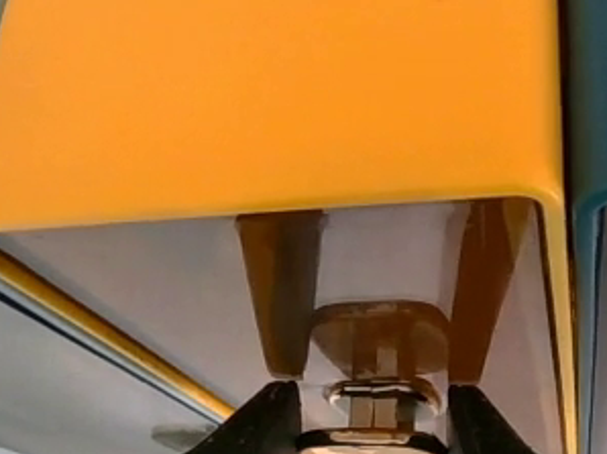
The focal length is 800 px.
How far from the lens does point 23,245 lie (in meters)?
0.097

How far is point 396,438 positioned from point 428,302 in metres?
0.039

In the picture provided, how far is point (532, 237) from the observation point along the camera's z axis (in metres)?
0.082

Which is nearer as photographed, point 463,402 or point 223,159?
point 223,159

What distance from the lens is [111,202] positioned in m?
0.089

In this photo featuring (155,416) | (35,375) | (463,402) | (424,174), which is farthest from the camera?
(155,416)

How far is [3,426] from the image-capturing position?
20.0 centimetres

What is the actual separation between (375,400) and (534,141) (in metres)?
0.070

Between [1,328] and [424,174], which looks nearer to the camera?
[424,174]

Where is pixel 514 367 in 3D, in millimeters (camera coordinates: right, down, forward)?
(33, 22, 121)

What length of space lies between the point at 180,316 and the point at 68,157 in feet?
0.102

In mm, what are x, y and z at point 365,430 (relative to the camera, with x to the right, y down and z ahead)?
(11, 35, 133)

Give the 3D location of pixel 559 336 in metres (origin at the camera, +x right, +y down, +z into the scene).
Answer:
(0.036, 0.015, 0.107)

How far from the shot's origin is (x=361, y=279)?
9.8cm

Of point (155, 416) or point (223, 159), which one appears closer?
point (223, 159)

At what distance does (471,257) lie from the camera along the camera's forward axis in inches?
3.49

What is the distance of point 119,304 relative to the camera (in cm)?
11.3

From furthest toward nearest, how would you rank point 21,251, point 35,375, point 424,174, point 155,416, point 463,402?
point 155,416, point 35,375, point 463,402, point 21,251, point 424,174

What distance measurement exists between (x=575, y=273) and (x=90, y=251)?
5.7cm

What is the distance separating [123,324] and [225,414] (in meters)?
0.047

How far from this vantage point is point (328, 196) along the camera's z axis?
0.263 feet

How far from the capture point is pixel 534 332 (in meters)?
0.107

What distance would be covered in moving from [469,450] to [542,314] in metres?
0.021
